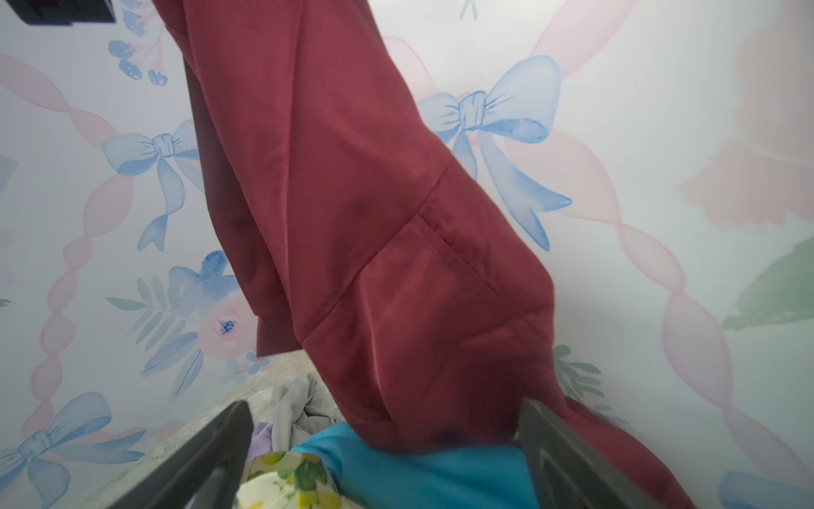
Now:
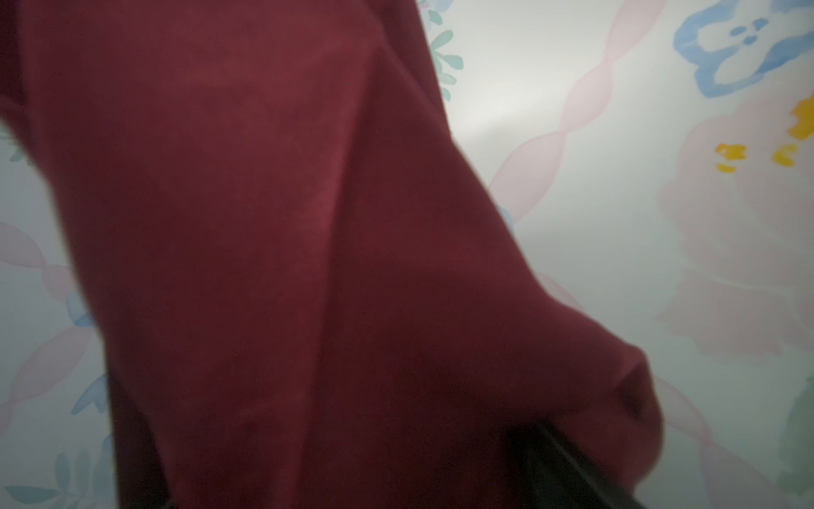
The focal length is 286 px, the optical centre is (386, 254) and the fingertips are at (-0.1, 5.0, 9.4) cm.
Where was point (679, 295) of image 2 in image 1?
[710, 167]
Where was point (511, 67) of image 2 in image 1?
out of view
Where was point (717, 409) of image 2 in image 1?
[698, 267]
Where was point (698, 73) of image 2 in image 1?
out of view
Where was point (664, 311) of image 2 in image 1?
[687, 182]
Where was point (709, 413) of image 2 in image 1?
[689, 270]
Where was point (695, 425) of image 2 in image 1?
[673, 278]
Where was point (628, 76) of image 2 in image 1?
out of view
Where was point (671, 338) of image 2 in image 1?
[686, 208]
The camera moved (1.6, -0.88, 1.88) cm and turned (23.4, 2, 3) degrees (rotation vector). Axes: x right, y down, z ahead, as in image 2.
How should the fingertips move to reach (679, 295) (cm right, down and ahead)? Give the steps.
In image 1: (710, 167)
Lens distortion: small, but non-square pixels can throw off triangulation
Depth by eye ≈ 18.3 cm
Right of the camera ≈ 18.9 cm
Down from the camera ≈ 2.4 cm
From the fingertips = (right, down, depth) - fingertips = (18.9, 2.4, 18.3) - (-0.1, 5.0, 9.4) = (19.0, -2.6, 8.9) cm
Would the fingertips close on that exact spot? no
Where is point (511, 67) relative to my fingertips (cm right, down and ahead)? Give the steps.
In image 1: out of view, so can't triangulate
Depth by eye ≈ 23.1 cm
Right of the camera ≈ 10.2 cm
Down from the camera ≈ -14.3 cm
From the fingertips = (right, down, depth) - fingertips = (10.2, -14.3, 23.1) - (-0.1, 5.0, 9.4) = (10.3, -19.3, 13.7) cm
Would the fingertips close on that exact spot? no
